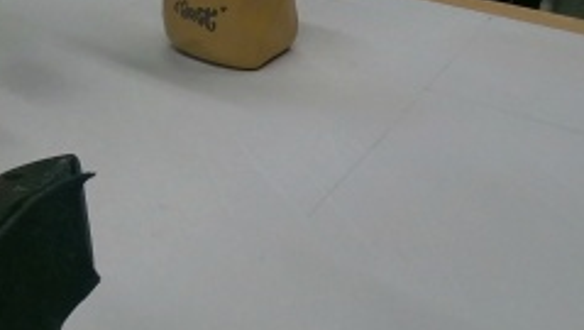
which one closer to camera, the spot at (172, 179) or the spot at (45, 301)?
That would be the spot at (45, 301).

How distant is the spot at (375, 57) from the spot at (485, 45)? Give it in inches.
The distance is about 3.2 inches.

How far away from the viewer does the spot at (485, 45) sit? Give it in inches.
Approximately 14.3 inches.

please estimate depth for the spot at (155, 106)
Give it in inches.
It's 11.4 inches away.

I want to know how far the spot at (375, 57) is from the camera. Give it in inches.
It's roughly 13.6 inches from the lens.

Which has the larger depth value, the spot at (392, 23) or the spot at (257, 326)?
That would be the spot at (392, 23).

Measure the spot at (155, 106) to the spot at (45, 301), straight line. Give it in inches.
Somewhere around 8.8 inches.

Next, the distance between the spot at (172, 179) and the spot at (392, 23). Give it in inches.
roughly 9.2 inches

